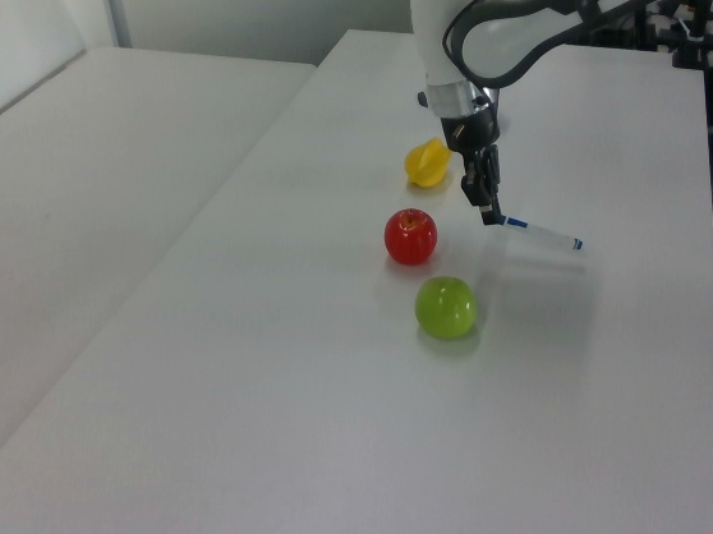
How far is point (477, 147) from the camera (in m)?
1.063
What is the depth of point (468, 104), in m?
1.031
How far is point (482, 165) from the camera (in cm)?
108.1
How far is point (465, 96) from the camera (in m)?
1.027
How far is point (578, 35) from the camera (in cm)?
86.2
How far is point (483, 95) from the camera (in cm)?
103.1
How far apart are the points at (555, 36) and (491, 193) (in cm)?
28.7
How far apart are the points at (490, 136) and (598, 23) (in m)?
0.241
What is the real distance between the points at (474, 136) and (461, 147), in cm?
2.5
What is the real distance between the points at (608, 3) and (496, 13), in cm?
11.9
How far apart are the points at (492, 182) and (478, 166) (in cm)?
4.3
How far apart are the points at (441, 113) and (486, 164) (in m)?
0.099
